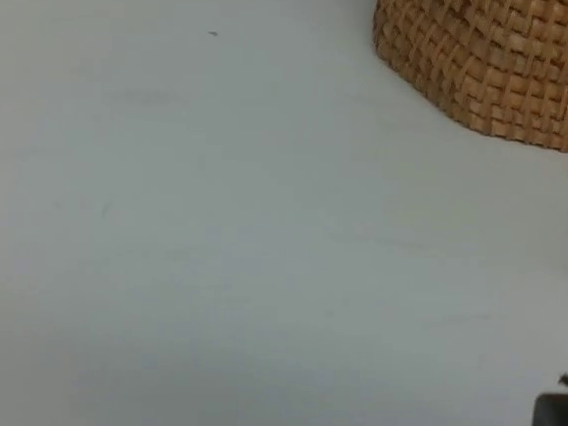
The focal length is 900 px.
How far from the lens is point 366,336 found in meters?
0.255

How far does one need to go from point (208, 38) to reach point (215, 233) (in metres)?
0.103

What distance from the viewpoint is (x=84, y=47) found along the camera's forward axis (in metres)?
0.331

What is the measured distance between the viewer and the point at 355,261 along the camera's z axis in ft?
0.902

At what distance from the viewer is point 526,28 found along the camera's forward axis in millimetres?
293

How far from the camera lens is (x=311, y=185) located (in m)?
0.297

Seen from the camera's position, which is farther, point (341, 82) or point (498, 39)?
point (341, 82)

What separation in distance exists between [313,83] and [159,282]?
113 mm

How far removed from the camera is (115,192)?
0.281 m

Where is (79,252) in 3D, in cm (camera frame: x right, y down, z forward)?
(-5.9, 1.1, 26.2)

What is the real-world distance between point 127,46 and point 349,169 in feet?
0.317

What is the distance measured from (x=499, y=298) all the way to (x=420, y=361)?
0.038 meters

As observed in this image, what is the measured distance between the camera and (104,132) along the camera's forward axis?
0.300m

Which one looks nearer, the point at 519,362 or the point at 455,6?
the point at 519,362

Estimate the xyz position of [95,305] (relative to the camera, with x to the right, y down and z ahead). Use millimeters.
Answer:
(-51, 25, 249)

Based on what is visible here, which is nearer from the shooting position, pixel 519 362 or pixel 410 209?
pixel 519 362

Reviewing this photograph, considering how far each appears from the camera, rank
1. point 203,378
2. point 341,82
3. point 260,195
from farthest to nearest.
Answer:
1. point 341,82
2. point 260,195
3. point 203,378

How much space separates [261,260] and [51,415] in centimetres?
7.7

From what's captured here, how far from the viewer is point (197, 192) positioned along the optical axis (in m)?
0.287

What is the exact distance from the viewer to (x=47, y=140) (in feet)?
0.962

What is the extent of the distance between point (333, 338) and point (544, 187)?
0.108 metres

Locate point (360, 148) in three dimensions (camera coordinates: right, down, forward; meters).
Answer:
(0.027, -0.023, 0.314)

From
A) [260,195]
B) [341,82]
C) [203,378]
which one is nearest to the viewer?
[203,378]
